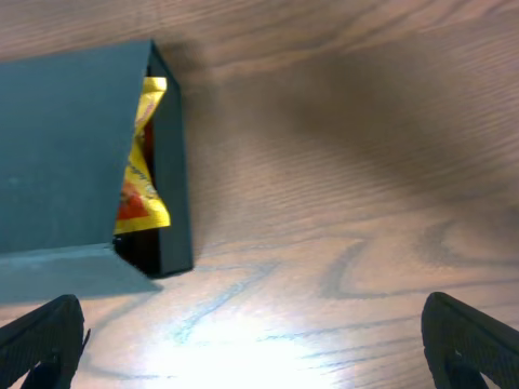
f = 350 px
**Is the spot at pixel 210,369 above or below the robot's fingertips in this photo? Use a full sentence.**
In the photo, the spot at pixel 210,369 is below the robot's fingertips.

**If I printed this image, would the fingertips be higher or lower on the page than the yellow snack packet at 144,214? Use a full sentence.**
The fingertips are lower in the image.

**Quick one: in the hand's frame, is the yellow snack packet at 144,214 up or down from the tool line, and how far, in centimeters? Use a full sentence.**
In the tool frame, the vertical correction needed to align with the yellow snack packet at 144,214 is 4.2cm down.

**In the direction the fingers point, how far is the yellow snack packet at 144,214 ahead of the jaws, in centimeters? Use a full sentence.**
Ignoring sideways offset, the yellow snack packet at 144,214 is ahead of the fingertips along the tool axis by 14.0cm.

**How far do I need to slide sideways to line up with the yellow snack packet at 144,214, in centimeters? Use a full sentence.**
The sideways correction needed to align the end effector with the yellow snack packet at 144,214 is 7.2cm left.

